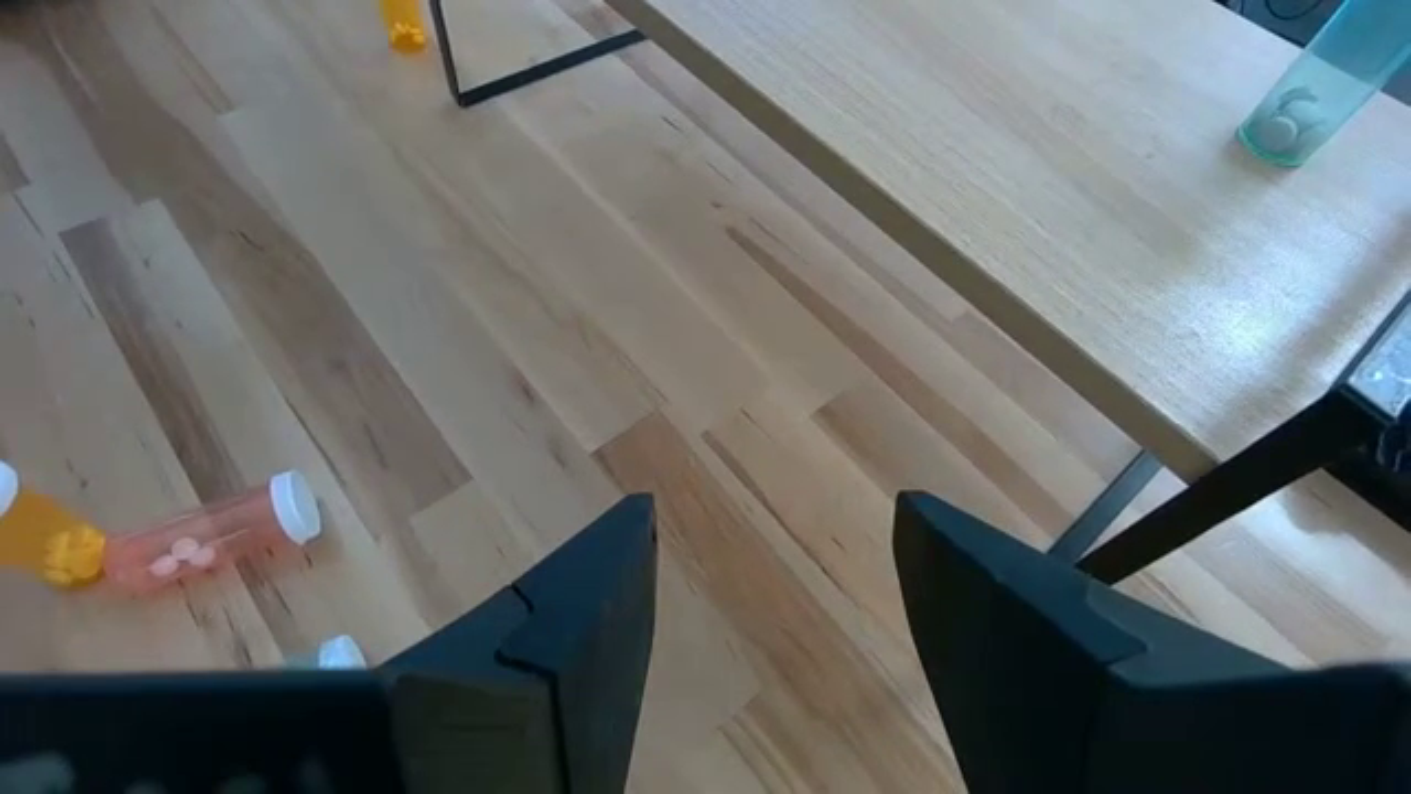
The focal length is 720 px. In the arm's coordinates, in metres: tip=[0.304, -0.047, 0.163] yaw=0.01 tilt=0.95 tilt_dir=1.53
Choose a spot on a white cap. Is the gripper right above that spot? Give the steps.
White cap: pixel (296, 506)
Spot straight below the gripper: (715, 720)
Error right in the image ≈ -0.154 m
Error up in the image ≈ 0.064 m
Image right, in the arm's axes = (cos(yaw), sin(yaw)) = (cos(0.01), sin(0.01)) = (1.000, 0.010)
Image up, in the arm's axes = (-sin(yaw), cos(yaw)) = (-0.010, 1.000)
Move = error right * image right + error up * image up = -0.154 * (1.000, 0.010) + 0.064 * (-0.010, 1.000) = (-0.155, 0.062) m
New position = tip + move = (0.304, -0.047) + (-0.155, 0.062) = (0.149, 0.015) m
Length of the move = sqrt((-0.155)^2 + 0.062^2) = 0.167 m
Lined up (within 0.02 m)? 0.167 >= 0.02, so no
